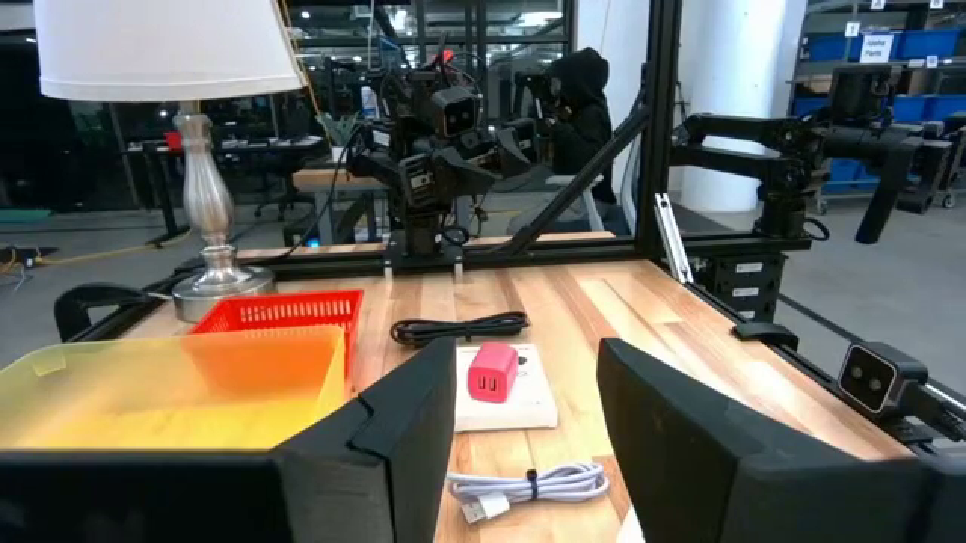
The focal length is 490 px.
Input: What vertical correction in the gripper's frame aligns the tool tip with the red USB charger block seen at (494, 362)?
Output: 5.6 in down.
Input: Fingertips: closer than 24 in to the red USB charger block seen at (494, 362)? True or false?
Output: True.
